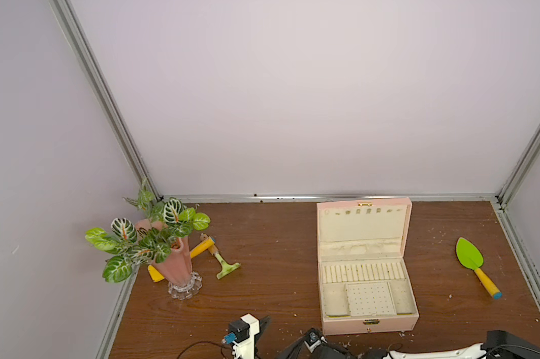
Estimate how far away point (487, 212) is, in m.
1.21
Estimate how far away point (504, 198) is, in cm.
124.5
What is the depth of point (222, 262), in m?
1.07
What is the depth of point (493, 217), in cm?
119.3
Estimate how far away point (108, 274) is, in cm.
72.4
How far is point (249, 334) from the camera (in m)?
0.66
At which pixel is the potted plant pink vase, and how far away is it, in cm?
(159, 239), 87.4 cm
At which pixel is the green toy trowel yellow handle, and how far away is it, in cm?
(468, 254), 109.1 cm
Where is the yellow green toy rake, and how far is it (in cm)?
(226, 268), 105.3 cm
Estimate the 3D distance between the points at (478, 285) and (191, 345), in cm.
79.2
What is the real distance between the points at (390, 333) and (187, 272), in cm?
53.7
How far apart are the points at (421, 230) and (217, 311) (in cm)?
66.2
